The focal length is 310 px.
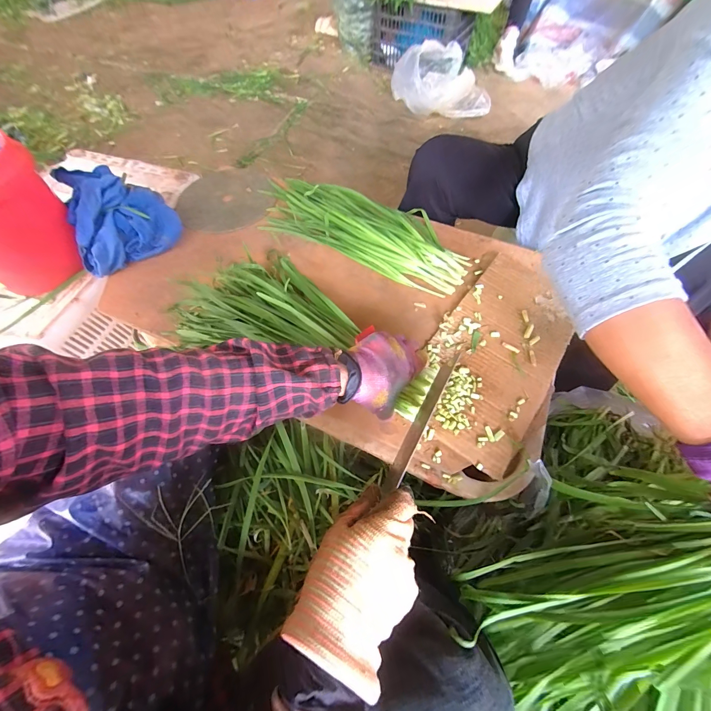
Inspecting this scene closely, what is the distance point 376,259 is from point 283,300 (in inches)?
7.92

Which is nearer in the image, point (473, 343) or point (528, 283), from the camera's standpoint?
point (473, 343)

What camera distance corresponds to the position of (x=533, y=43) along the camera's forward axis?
1833 millimetres

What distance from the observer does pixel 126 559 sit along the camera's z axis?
330 mm

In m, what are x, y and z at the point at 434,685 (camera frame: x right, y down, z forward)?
(0.065, 0.270, 0.254)

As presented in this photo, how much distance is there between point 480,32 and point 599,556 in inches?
109.45

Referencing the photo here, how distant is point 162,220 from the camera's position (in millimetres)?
605

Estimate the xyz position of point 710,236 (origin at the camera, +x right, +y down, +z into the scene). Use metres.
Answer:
(0.454, -0.152, 0.397)

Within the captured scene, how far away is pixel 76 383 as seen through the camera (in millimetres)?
206

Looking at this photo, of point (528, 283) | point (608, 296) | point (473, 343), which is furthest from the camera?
point (528, 283)

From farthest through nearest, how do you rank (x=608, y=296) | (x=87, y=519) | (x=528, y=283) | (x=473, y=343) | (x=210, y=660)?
(x=528, y=283), (x=473, y=343), (x=87, y=519), (x=210, y=660), (x=608, y=296)

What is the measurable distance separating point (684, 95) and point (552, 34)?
2.446m

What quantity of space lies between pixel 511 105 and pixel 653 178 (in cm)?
195.4

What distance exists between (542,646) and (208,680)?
0.321 metres

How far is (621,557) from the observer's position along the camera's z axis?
275mm

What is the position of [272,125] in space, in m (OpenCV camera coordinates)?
(-0.451, -1.253, 1.689)

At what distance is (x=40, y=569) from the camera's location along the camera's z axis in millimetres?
307

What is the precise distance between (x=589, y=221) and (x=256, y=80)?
2407 millimetres

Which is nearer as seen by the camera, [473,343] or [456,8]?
[473,343]

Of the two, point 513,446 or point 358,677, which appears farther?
point 513,446

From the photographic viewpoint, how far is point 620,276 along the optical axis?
25.4cm

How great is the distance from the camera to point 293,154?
147.7 centimetres

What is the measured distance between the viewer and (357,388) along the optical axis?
1.055 ft
